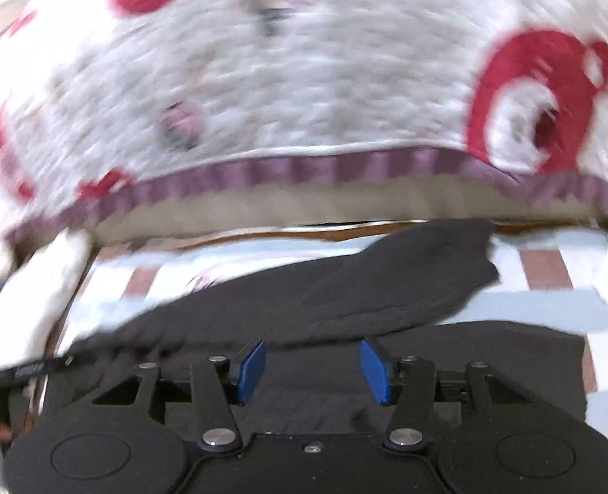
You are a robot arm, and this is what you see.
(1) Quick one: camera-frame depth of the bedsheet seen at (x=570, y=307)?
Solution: ~0.271 meters.
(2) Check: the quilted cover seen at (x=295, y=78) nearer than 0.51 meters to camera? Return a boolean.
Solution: True
